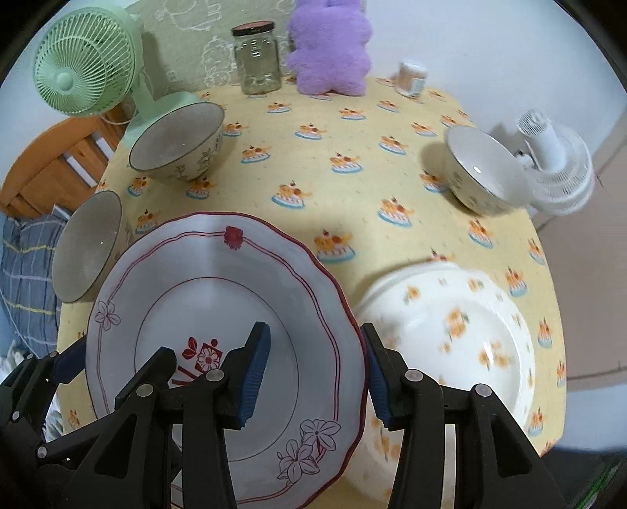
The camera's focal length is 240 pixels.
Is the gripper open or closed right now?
Open, with jaws apart
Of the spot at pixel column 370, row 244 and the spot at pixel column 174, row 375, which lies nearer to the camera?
The spot at pixel column 174, row 375 is closest.
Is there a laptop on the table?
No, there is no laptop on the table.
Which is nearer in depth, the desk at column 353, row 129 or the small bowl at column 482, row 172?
The small bowl, I think.
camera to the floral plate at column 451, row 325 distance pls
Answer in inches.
Close to 6.7 in.
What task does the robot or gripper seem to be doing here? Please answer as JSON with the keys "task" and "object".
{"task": "handling dishes on a table", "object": "white plate with a red rim"}
